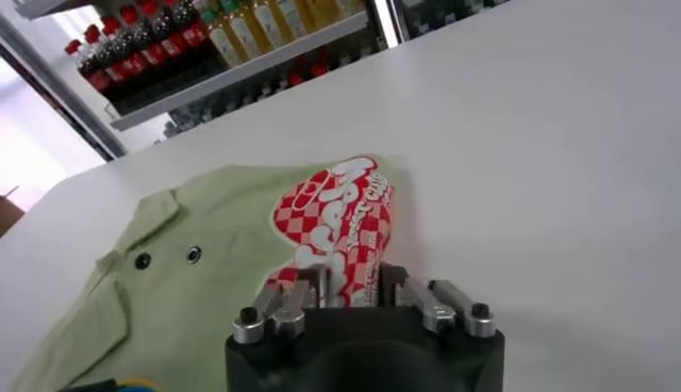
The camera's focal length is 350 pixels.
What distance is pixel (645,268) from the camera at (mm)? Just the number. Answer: 178
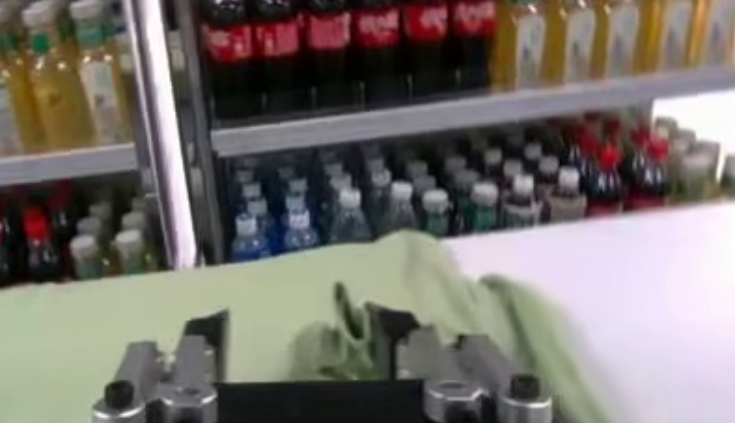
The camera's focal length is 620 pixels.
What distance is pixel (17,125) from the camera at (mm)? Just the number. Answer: 800
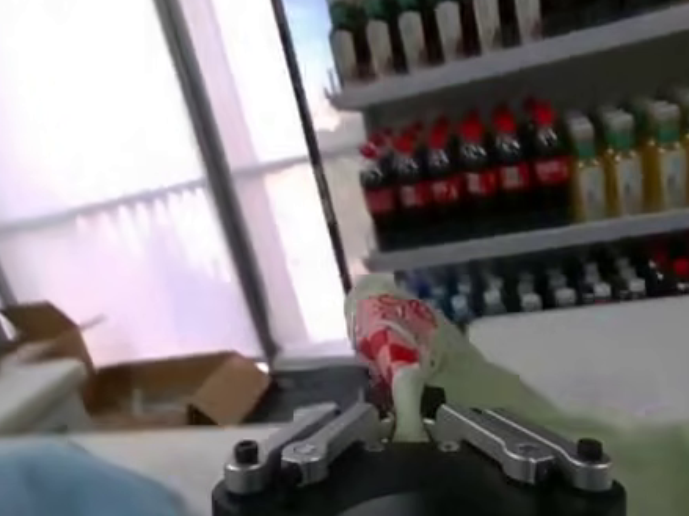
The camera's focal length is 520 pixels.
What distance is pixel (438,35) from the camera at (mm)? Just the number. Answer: 1022
